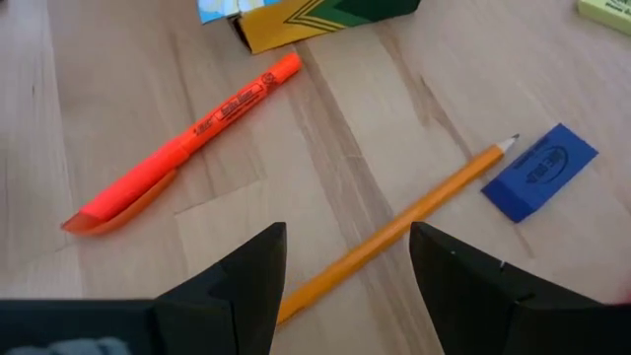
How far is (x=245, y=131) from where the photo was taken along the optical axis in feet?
0.53

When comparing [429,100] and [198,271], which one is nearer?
[198,271]

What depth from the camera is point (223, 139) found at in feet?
0.53

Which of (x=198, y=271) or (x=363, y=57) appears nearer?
(x=198, y=271)

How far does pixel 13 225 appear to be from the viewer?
152 millimetres

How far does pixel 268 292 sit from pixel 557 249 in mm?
126

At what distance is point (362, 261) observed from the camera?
0.441 ft

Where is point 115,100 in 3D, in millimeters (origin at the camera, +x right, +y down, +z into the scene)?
(-110, -43, 174)

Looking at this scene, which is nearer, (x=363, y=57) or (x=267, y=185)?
(x=267, y=185)

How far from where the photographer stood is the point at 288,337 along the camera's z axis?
12.8 cm

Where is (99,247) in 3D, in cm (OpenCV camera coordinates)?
(-10.0, 3.2, 14.6)

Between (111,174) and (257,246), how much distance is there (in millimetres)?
115

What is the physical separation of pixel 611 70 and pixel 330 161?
0.497ft

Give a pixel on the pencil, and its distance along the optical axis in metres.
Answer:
(394, 232), 0.137 metres

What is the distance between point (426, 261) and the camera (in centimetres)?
9.2

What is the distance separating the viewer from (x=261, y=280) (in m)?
0.07

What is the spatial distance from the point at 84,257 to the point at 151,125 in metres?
0.07

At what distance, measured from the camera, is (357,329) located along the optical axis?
128mm

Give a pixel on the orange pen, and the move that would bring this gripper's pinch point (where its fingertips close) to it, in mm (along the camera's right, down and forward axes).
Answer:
(188,143), offset (-72, -35, 44)
